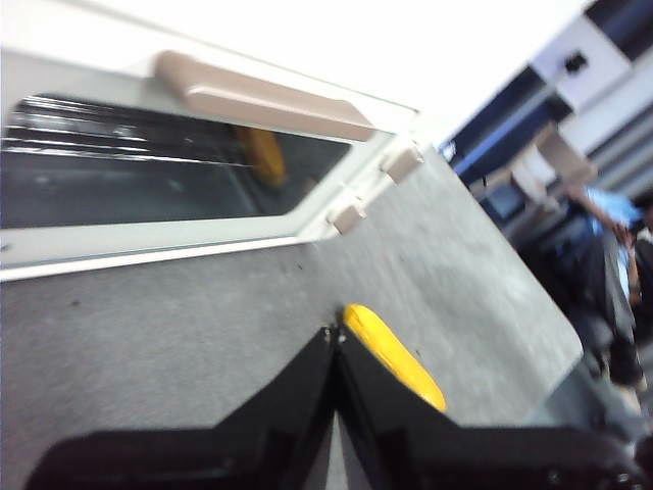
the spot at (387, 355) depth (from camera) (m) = 0.425
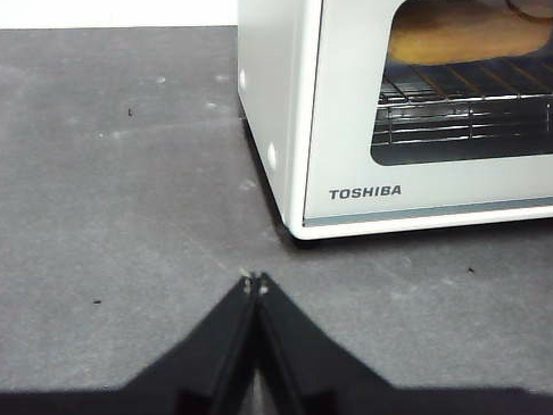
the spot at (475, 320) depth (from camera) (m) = 0.281
